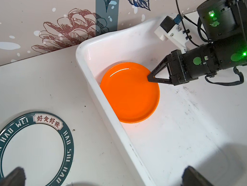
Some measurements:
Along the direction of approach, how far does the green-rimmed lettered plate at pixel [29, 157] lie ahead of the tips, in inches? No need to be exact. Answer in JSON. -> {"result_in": 8}
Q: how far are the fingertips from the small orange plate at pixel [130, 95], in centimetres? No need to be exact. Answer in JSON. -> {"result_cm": 34}
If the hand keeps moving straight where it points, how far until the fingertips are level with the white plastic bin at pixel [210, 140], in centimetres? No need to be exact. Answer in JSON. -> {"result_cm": 24}
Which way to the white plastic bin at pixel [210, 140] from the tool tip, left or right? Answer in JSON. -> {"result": "right"}
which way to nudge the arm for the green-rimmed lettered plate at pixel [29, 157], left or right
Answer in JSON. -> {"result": "left"}
